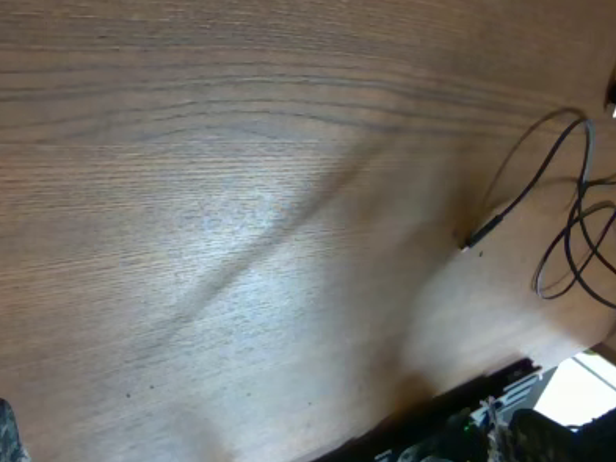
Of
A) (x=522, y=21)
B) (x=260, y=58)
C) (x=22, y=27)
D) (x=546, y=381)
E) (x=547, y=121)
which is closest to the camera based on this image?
(x=22, y=27)

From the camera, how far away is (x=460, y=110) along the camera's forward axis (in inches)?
13.48

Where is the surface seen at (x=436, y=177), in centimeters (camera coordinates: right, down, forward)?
(8.9, -3.7, 36.4)

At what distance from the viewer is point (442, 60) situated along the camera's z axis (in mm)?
309

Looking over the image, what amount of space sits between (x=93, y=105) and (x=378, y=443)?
1.453 ft

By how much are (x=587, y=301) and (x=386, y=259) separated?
1.657 ft

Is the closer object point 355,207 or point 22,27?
point 22,27

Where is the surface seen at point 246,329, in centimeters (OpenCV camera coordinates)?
(-3.9, 6.2, 31.5)

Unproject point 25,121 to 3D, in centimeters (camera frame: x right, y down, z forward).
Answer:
(-10.4, -4.1, 18.2)

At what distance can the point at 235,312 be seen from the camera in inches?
11.89

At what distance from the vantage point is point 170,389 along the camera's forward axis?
0.978ft

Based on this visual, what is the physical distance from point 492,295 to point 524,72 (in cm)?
23.7

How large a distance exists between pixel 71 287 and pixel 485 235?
346 mm

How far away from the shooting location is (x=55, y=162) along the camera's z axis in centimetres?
19.6

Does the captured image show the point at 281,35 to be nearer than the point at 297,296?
Yes

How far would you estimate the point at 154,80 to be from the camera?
0.206 m

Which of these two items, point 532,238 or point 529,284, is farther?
point 529,284

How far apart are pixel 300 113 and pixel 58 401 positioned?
19.4 centimetres

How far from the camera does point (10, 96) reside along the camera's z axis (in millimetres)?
175

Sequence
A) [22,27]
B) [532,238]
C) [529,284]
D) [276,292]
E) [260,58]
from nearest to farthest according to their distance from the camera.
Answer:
1. [22,27]
2. [260,58]
3. [276,292]
4. [532,238]
5. [529,284]

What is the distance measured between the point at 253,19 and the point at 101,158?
88 millimetres

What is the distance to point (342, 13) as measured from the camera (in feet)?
0.815

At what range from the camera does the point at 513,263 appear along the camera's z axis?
0.519m
